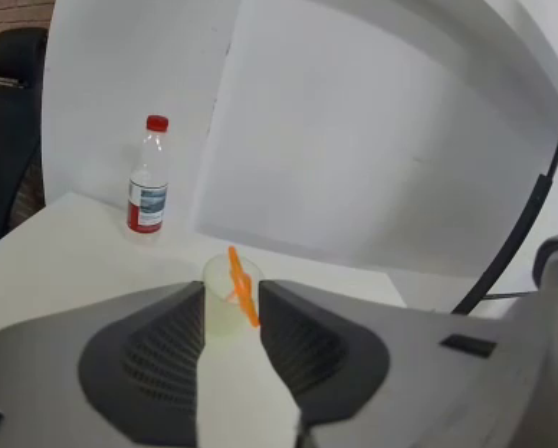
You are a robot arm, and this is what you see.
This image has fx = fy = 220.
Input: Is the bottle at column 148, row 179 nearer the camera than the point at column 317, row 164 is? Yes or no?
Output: yes
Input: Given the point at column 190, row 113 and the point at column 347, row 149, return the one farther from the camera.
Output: the point at column 347, row 149
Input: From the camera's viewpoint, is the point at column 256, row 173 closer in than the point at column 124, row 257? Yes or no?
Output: no
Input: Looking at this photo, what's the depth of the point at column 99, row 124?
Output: approximately 27.3 centimetres
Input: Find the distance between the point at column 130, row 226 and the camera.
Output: approximately 30.2 centimetres
